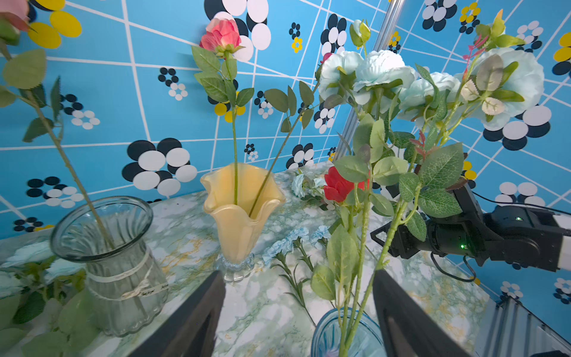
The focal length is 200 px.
- Forward distance along the tool axis, fingertips to the mint-blue peony spray at (379,73)?
- 19 cm
- Relative to the gripper, is the mint-blue peony spray at (379,73) on the left? Answer yes or no.
- no
